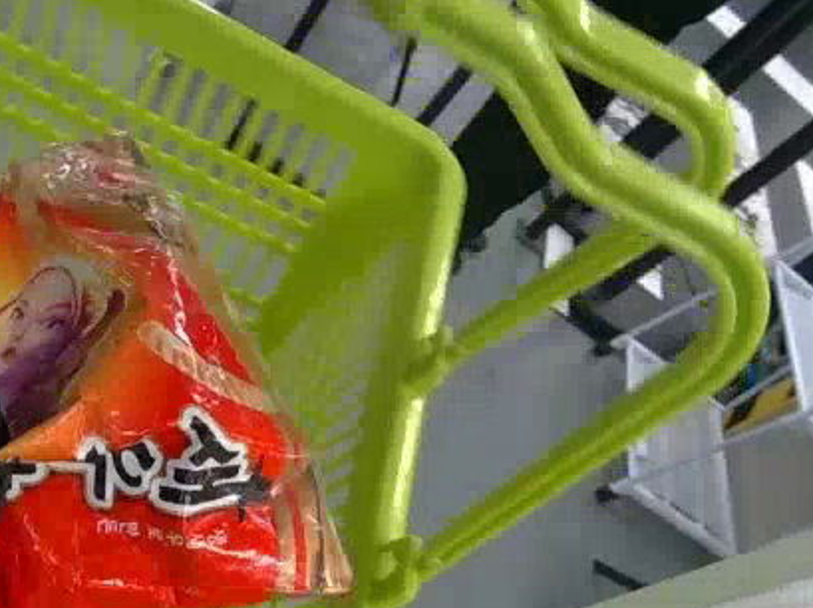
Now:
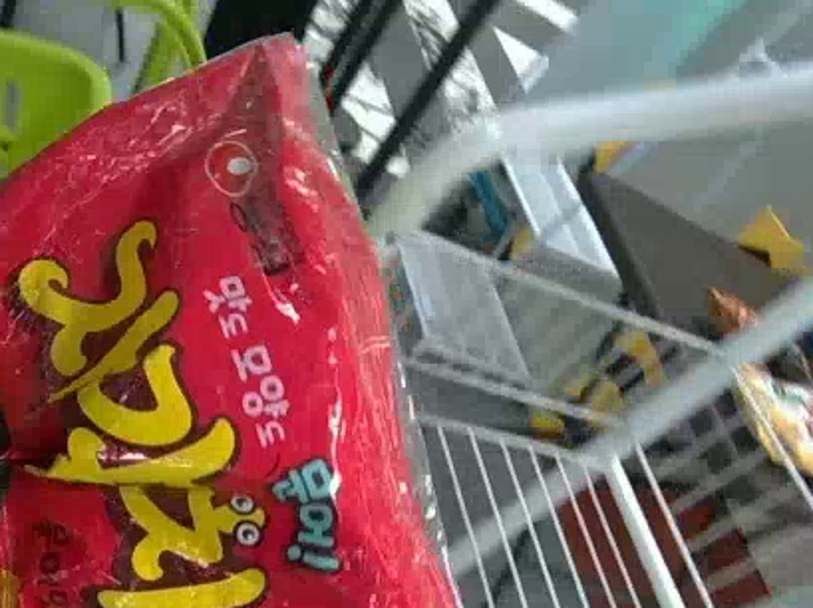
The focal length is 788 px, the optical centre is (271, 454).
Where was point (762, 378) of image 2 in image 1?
out of view
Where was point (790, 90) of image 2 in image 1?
out of view
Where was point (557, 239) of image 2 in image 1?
out of view
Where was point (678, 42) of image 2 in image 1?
out of view
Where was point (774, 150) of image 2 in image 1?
out of view
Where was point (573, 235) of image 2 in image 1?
out of view
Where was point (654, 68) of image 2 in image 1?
out of view
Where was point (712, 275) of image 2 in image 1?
out of view
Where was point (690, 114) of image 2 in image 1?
out of view
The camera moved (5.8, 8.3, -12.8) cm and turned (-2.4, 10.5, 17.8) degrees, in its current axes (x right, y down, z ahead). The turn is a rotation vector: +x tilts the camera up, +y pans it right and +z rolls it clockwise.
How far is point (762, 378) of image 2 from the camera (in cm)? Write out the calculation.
Match in image 1: out of view, so can't triangulate
Depth ~ 111.0 cm
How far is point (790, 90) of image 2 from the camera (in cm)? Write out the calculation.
Match in image 1: out of view, so can't triangulate
Depth ~ 31.9 cm
